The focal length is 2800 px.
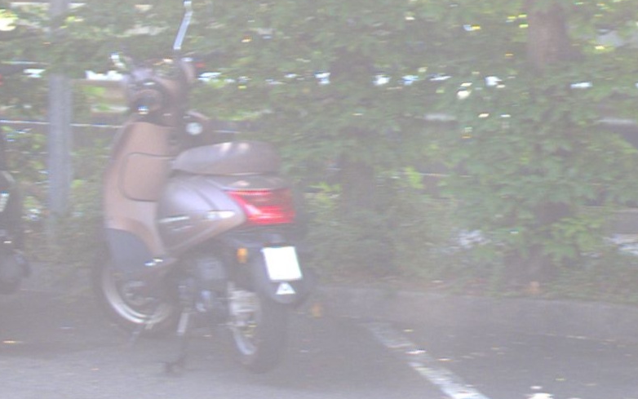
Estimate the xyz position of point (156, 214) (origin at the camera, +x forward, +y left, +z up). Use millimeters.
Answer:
(11207, 647, -57)

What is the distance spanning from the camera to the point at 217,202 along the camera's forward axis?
10.2 meters

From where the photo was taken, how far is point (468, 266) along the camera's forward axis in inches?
477

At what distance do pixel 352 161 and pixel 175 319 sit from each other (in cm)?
114

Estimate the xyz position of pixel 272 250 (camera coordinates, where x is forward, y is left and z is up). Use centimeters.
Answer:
(1007, 17, -18)

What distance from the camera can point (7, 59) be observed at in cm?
1370

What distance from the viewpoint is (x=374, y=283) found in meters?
12.2

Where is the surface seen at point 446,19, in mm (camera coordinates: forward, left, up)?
(11731, -535, 749)

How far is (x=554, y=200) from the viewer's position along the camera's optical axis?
11477 millimetres

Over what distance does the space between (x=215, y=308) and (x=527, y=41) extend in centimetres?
245

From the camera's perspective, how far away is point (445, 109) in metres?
12.0

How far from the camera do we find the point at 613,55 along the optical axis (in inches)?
481

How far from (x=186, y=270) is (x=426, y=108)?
1731 millimetres

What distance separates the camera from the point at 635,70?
11.4 meters

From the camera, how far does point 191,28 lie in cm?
1233
